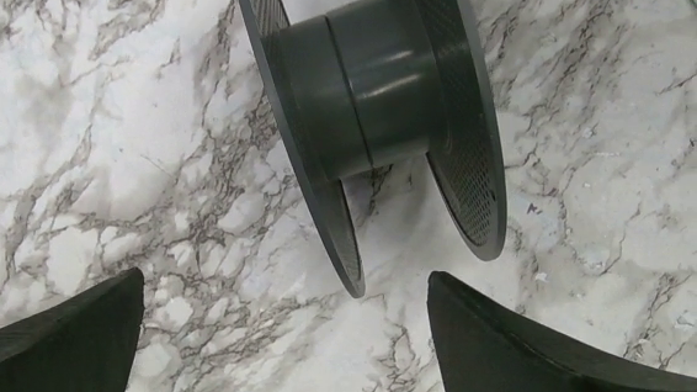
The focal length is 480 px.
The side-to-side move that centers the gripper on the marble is 16.0 centimetres left.
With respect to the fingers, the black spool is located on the right.
